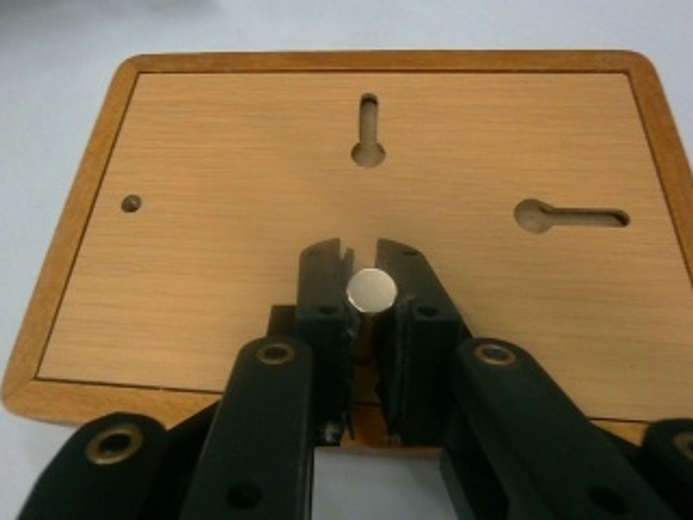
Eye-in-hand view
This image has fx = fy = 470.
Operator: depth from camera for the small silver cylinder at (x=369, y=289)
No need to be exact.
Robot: 9 centimeters
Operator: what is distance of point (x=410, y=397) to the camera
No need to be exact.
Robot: 8 centimeters
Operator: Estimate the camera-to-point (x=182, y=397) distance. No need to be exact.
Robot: 9 centimeters
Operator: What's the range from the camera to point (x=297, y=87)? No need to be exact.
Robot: 15 centimeters
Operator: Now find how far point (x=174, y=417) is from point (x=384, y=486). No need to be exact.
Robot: 5 centimeters
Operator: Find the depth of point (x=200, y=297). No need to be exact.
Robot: 11 centimeters
